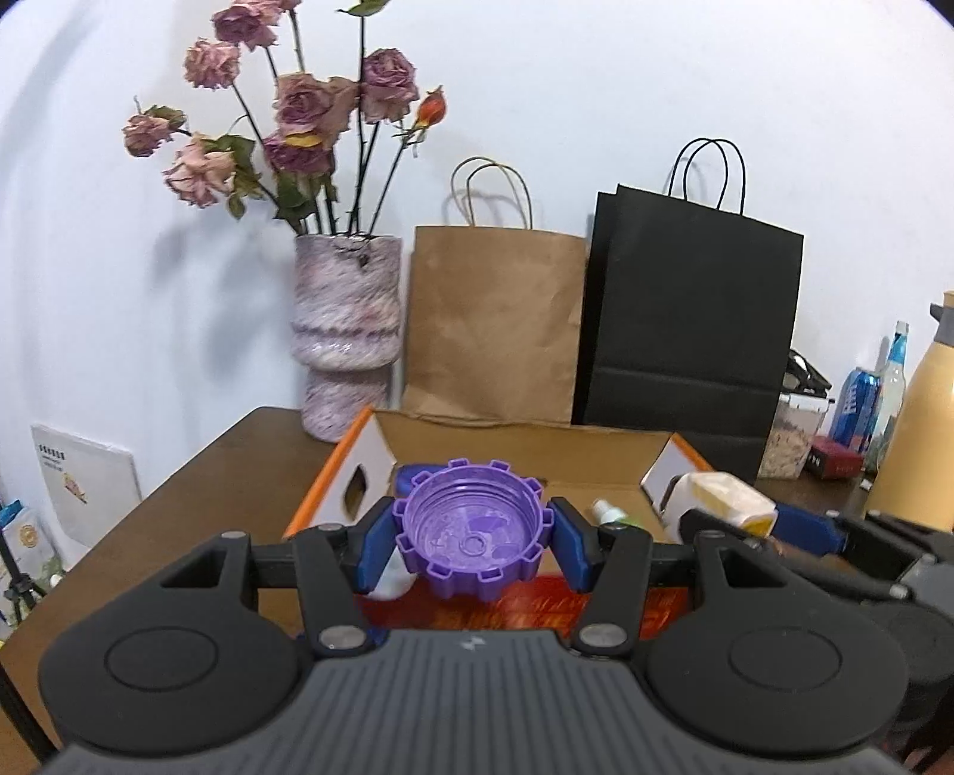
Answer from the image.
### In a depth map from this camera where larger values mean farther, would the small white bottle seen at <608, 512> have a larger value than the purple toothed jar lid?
Yes.

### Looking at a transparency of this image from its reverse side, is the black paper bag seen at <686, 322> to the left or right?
Left.

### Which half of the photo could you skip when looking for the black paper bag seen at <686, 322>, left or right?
Left.

